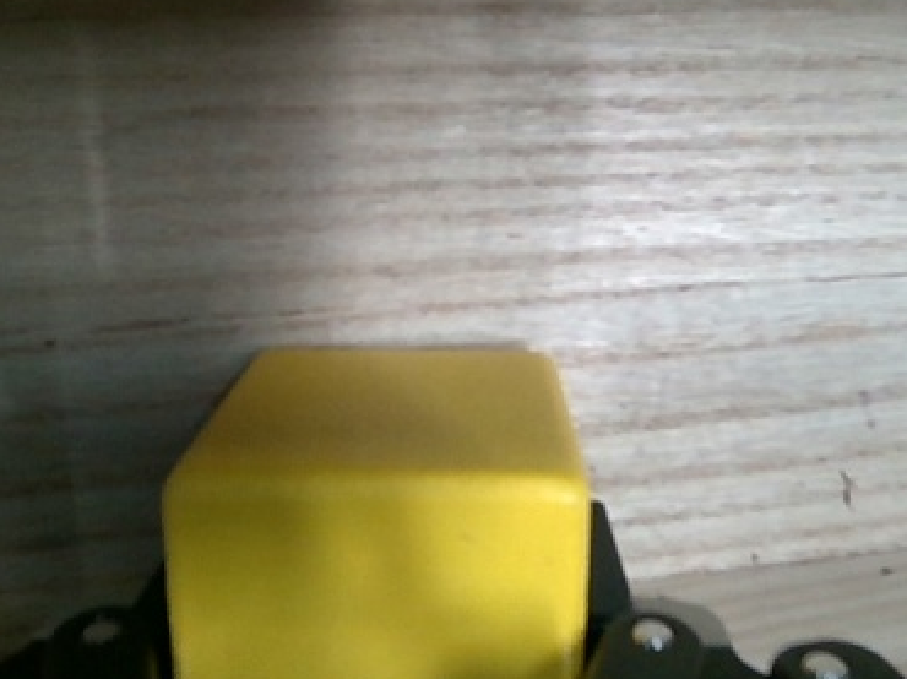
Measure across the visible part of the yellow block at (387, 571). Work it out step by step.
Physical span ≈ 4.9 cm
Opposite edges: (167, 571), (587, 571)
Span in the image = 587 − 167 = 420 px
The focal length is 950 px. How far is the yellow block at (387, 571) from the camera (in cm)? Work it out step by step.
Depth = focal length × physical span ÷ span in the image = 950 × 4.9 ÷ 420 = 11.1 cm
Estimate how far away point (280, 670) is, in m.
0.111
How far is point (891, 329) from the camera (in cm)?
17.7
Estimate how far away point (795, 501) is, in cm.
18.0
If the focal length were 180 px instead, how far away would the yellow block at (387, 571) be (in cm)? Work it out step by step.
Depth = focal length × physical span ÷ span in the image = 180 × 4.9 ÷ 420 = 2.1 cm
